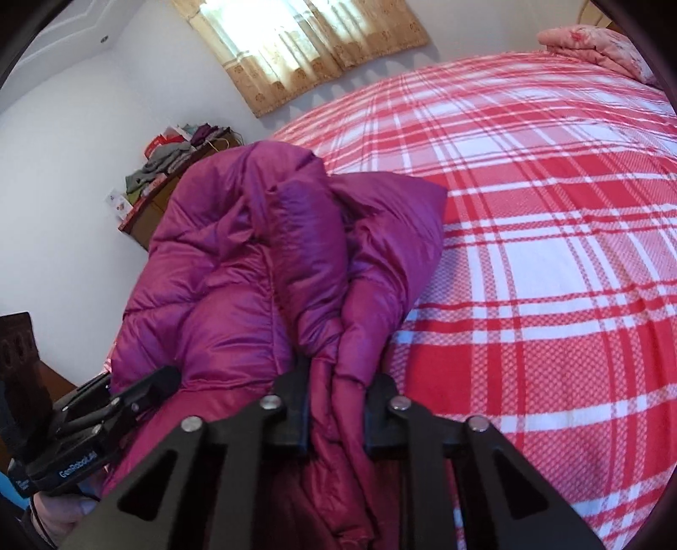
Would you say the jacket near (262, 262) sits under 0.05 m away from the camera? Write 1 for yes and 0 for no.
0
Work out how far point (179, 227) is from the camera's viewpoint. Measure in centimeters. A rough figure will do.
13 cm
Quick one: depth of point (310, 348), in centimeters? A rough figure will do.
9 cm
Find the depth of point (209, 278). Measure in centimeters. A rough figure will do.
13 cm
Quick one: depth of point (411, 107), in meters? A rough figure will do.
0.35 m
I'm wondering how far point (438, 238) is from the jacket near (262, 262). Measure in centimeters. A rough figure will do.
9 cm
